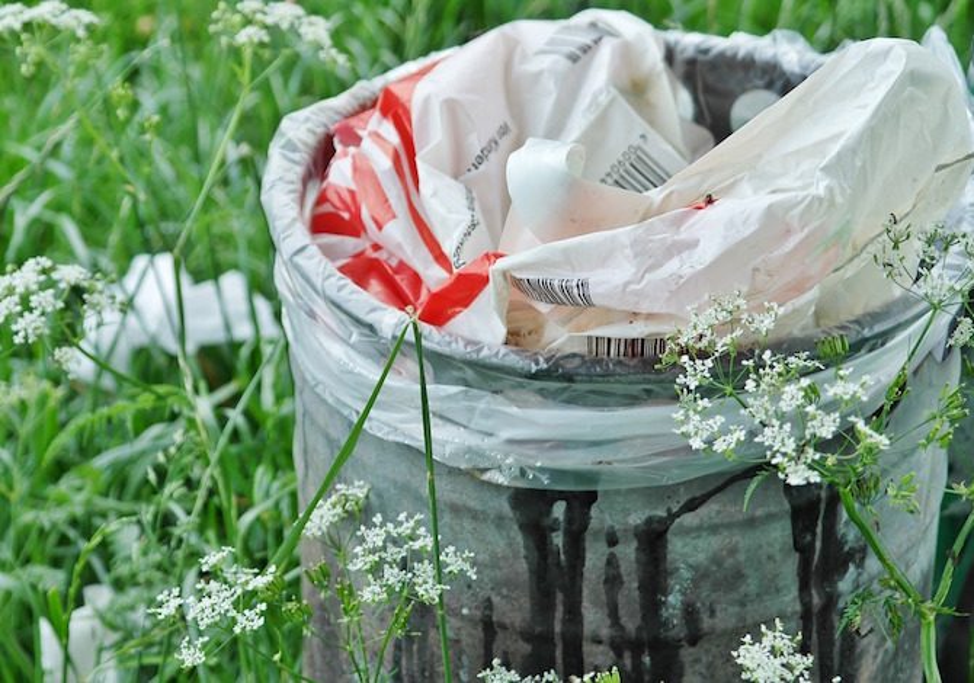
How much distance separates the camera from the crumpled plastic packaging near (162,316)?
155.7 cm
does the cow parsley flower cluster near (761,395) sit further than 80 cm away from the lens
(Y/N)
Y
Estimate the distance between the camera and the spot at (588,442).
103.1 cm
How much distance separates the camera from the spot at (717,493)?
104.0 cm
